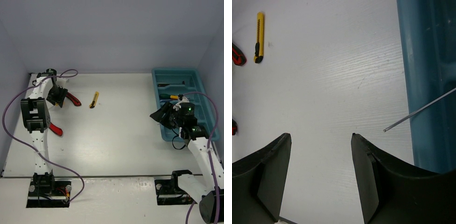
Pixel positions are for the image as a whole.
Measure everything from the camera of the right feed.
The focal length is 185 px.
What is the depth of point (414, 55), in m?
0.17
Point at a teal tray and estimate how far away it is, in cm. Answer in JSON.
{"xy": [407, 70], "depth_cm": 17.9}
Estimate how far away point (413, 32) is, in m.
0.17
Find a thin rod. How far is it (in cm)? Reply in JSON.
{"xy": [426, 106], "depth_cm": 16.8}
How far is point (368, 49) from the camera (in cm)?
29.8
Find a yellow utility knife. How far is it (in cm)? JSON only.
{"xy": [260, 36], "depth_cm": 46.7}
